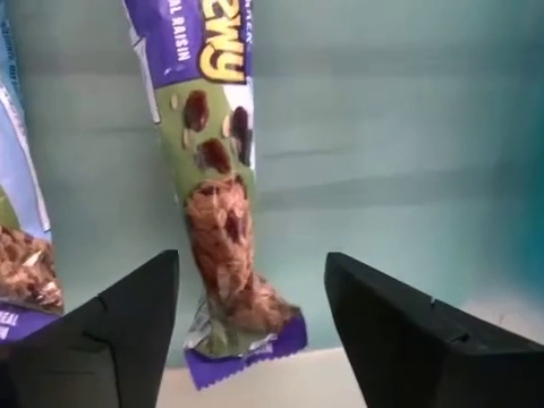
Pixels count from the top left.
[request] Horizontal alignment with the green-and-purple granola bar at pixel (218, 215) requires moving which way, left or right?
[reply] left
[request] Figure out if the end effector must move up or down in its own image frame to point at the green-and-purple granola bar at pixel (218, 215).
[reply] up
